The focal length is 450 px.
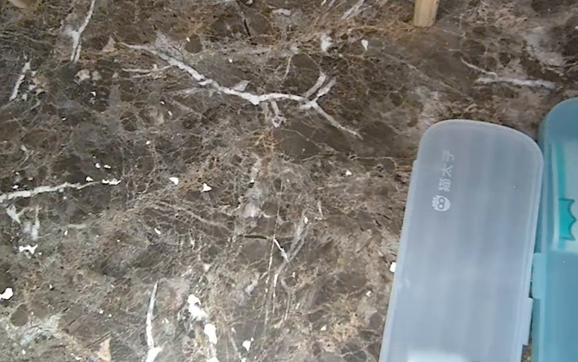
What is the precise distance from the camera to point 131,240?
35.8cm

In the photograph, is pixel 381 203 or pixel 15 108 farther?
pixel 15 108

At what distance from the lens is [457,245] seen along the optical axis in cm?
30.2

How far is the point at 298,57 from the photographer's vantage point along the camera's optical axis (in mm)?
361

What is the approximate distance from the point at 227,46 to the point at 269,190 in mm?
123

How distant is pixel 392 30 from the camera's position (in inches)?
13.82

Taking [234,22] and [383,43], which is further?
[234,22]

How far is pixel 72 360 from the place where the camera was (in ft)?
1.15

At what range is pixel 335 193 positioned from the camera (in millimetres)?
338

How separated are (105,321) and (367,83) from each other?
0.27 metres

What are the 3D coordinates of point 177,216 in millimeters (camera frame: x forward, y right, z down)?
(356, -91, 26)

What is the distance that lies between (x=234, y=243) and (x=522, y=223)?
192 millimetres

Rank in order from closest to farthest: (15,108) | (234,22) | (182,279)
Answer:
(182,279), (234,22), (15,108)

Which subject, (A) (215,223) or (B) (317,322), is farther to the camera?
(A) (215,223)

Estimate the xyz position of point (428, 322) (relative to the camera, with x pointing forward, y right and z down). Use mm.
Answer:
(296, 84, 80)

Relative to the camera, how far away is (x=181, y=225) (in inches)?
13.94

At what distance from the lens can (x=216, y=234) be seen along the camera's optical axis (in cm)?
34.8

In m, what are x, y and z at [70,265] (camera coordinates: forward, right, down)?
(0.364, -0.184, 0.066)

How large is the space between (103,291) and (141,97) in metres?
0.15

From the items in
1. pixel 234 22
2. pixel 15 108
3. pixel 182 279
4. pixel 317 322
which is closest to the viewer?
pixel 317 322

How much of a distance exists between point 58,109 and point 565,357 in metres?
0.42

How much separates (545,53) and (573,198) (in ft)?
0.33

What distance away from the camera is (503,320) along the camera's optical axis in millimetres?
297
